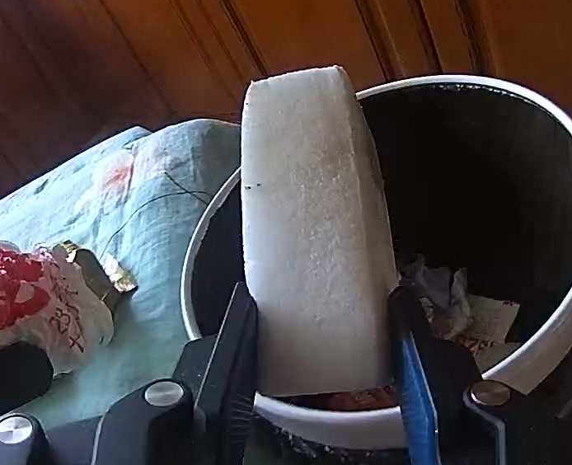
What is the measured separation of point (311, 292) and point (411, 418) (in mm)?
38

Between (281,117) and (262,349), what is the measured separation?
0.190 ft

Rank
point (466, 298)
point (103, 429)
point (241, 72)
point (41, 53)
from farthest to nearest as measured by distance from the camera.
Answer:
point (41, 53), point (241, 72), point (466, 298), point (103, 429)

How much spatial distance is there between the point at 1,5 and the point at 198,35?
0.865 m

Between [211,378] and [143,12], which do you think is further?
[143,12]

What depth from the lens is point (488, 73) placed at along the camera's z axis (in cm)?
65.6

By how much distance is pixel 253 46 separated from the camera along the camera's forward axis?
2.963 ft

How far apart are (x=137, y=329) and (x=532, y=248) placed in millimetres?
232

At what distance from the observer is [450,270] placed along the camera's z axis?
0.344 m

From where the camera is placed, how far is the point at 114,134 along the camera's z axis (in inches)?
65.90

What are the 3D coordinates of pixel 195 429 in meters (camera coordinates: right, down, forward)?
(-0.015, 0.033, 0.081)

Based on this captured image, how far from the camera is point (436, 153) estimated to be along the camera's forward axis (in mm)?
292

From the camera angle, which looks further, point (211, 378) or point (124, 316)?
point (124, 316)

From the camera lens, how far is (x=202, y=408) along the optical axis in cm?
8.4

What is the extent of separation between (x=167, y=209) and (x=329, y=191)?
244 mm

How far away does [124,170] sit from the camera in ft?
1.340

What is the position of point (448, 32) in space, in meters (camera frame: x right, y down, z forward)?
(0.224, -0.272, 0.635)

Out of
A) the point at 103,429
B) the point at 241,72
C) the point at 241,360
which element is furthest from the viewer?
the point at 241,72

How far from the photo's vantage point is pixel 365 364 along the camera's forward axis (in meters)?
0.113

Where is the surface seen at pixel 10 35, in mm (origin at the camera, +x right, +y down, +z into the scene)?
(-899, -594, 1368)

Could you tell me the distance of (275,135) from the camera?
12.6cm

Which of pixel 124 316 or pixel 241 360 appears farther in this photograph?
pixel 124 316

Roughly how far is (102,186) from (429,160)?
0.265 meters
